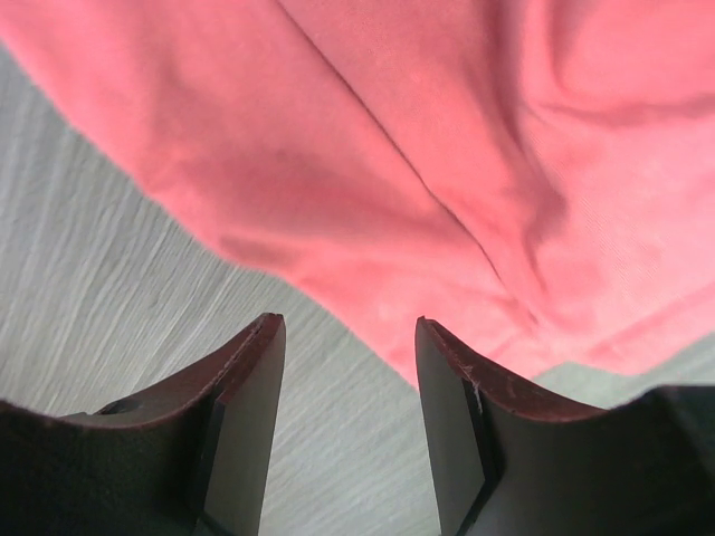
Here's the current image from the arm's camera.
Q: Pick the farther one: the spot at pixel [375, 391] or the spot at pixel [268, 142].
A: The spot at pixel [375, 391], I'd say.
Q: Compare the depth of the spot at pixel [216, 475] and the spot at pixel [372, 216]; which is closer to the camera?
A: The spot at pixel [216, 475].
Q: distance from camera to the spot at pixel [201, 189] in mm?
A: I'd estimate 177 millimetres.
Q: the spot at pixel [207, 271] further from lens than the spot at pixel [591, 147]
(yes/no)
A: Yes
